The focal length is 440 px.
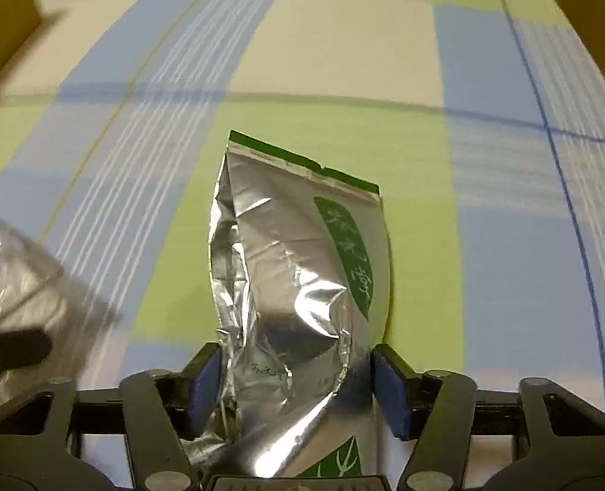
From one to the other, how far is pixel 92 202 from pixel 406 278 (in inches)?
6.40

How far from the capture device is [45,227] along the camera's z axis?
0.686ft

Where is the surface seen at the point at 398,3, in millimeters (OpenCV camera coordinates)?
(83, -208, 340)

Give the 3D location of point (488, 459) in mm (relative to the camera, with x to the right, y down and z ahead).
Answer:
(64, 73, 131)

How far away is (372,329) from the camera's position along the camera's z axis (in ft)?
0.42

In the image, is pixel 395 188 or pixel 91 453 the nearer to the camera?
pixel 91 453

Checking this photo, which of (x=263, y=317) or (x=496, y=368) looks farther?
(x=496, y=368)

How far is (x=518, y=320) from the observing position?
0.575ft

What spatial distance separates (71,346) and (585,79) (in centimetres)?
38.1

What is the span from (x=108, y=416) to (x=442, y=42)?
0.32 meters

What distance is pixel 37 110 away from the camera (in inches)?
10.62

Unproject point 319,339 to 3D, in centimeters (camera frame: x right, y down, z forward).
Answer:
(0.5, 2.5, 11.8)

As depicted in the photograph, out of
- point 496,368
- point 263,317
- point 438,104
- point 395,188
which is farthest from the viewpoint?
point 438,104

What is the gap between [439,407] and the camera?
0.08m

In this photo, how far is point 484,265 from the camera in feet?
0.63

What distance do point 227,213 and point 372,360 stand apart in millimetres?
60

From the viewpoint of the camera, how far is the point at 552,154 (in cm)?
23.4

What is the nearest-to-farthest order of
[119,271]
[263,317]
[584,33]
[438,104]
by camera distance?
[263,317] < [119,271] < [438,104] < [584,33]

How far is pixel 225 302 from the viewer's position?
4.87 inches

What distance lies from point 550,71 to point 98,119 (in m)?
0.33

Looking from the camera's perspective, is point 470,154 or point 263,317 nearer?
point 263,317

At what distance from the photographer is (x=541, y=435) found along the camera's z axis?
64 mm

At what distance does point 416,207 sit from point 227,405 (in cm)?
13.7
